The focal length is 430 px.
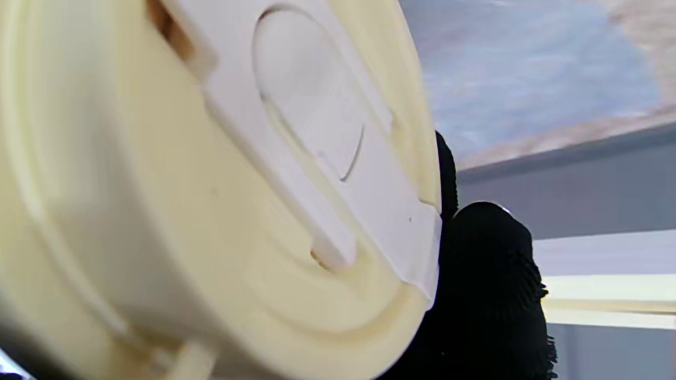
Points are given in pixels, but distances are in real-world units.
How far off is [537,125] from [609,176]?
0.074 m

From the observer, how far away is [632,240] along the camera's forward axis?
1.141ft

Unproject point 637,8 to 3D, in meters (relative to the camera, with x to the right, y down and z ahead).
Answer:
(0.144, -0.089, 0.228)

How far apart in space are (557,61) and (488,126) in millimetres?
93

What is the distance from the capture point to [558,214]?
391 millimetres

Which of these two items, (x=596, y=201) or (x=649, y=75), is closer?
(x=649, y=75)

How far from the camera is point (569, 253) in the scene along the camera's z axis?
373mm

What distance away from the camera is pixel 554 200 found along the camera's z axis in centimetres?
39.7

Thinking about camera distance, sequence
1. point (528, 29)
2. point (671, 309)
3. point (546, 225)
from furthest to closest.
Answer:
point (546, 225) > point (671, 309) > point (528, 29)

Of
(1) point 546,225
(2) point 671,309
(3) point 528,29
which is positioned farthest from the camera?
(1) point 546,225

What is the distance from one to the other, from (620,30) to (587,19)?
0.89 inches

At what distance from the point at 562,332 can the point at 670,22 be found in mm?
228

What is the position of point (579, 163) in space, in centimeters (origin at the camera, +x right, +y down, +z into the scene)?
(20.2, -2.2, 39.2)

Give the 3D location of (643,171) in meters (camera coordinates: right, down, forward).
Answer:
(0.231, -0.014, 0.358)

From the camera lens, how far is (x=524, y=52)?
26.2 centimetres

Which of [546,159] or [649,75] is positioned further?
[546,159]

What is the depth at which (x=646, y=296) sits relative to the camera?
0.327 meters

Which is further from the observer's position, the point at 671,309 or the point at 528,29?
the point at 671,309

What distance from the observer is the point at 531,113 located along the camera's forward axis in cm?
34.0

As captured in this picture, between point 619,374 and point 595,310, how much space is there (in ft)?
0.148

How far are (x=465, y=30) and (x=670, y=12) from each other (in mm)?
95

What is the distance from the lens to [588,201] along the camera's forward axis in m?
0.377

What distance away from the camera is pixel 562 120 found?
353mm
